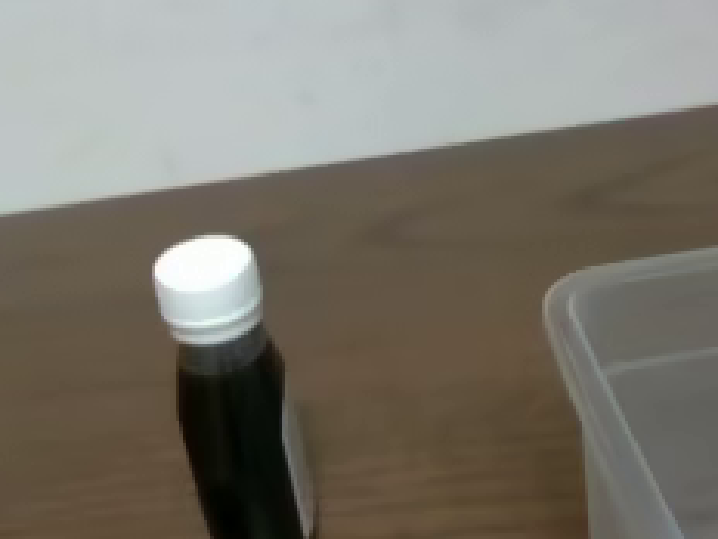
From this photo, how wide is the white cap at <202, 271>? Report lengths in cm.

~3.0 cm

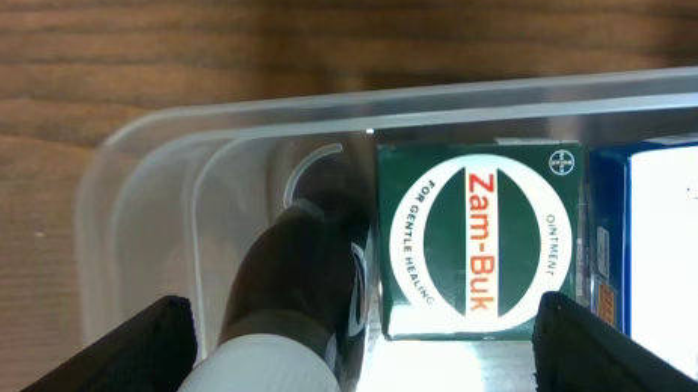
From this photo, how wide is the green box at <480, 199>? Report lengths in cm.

~6.0 cm

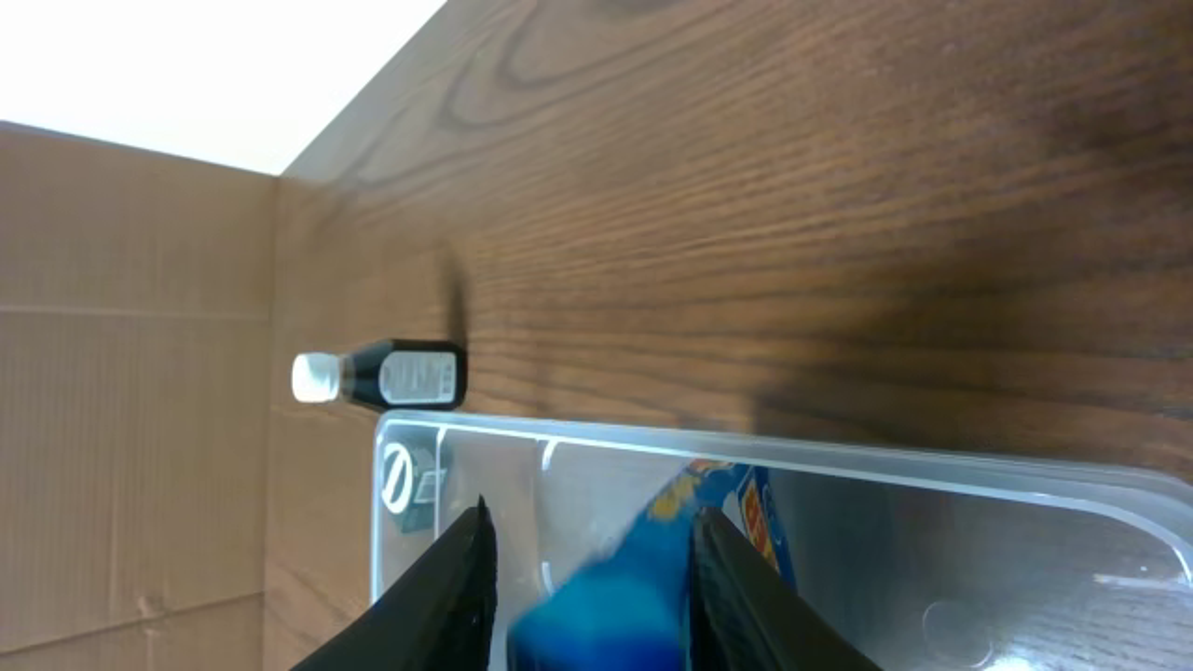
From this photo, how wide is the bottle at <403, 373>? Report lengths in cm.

~4.4 cm

